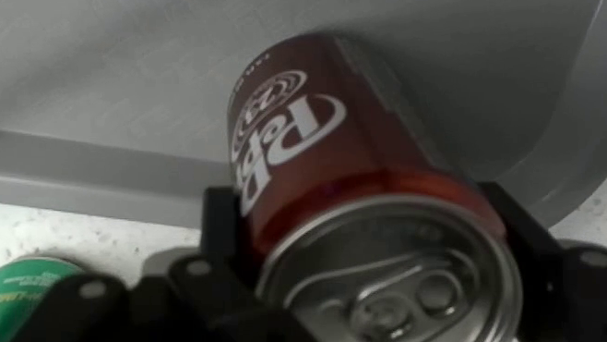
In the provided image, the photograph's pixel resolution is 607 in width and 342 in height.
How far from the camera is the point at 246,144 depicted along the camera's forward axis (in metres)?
0.174

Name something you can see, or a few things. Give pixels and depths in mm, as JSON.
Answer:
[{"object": "dark red Dr Pepper can", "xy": [311, 130], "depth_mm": 156}, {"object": "grey tray", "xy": [75, 2], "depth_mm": 204}]

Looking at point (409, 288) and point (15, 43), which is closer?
point (409, 288)

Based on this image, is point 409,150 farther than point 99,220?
No

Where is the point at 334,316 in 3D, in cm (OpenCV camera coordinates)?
(0.6, 3.0, 14.2)

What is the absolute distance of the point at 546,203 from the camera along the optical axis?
248mm

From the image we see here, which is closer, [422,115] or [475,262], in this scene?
[475,262]

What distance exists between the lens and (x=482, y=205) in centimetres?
13.9

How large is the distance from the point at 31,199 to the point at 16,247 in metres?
0.038

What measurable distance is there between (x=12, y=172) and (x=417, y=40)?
0.463 feet

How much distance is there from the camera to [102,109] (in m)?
0.222

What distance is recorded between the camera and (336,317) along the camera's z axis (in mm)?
142

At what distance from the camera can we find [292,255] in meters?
0.135

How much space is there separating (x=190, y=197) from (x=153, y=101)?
0.035m

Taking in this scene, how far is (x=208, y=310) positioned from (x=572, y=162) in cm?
17.6

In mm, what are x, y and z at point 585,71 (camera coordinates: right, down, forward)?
(94, -34, 237)

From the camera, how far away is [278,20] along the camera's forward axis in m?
0.217

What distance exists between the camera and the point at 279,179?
0.480ft
